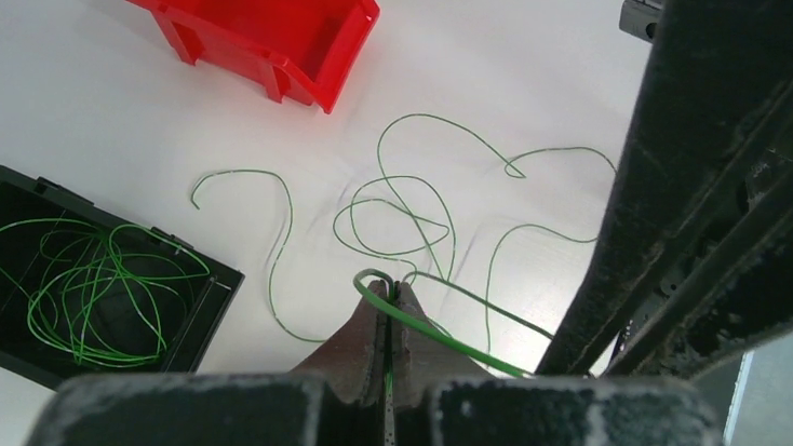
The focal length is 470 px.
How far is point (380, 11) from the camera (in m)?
0.45
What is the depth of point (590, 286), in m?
0.09
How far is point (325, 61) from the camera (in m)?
0.42
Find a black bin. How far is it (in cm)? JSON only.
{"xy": [0, 324], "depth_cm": 35.8}
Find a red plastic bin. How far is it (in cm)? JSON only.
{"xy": [277, 27], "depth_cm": 46.2}
